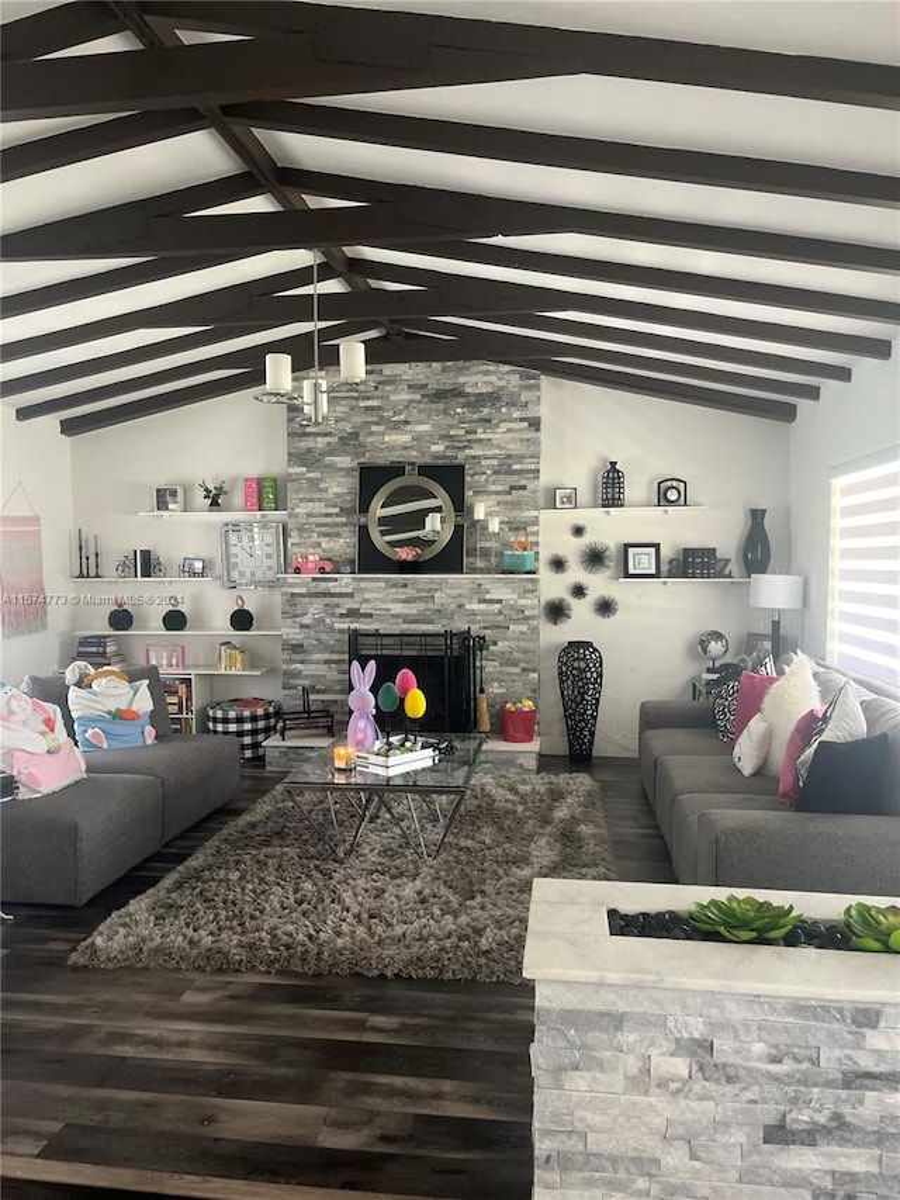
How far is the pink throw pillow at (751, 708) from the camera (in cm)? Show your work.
Opposite edges: (768, 675), (733, 744)
Physical size ≈ 40.6 cm
Apparent size = √((768 - 733)² + (744 - 675)²) = 77 px
Focal length ≈ 900 px
Depth = focal length · physical size / apparent size = 900 · 40.6 / 77 = 474.5 cm
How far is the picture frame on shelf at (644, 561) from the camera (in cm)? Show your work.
Opposite edges: (622, 561), (660, 561)
Physical size ≈ 29.6 cm
Apparent size = 660 - 622 = 38 px
Depth = focal length · physical size / apparent size = 900 · 29.6 / 38 = 701.1 cm
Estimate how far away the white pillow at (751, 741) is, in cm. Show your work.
Opposite edges: (762, 715), (742, 775)
Physical size ≈ 30.6 cm
Apparent size = √((762 - 742)² + (775 - 715)²) = 63 px
Depth = focal length · physical size / apparent size = 900 · 30.6 / 63 = 437.1 cm
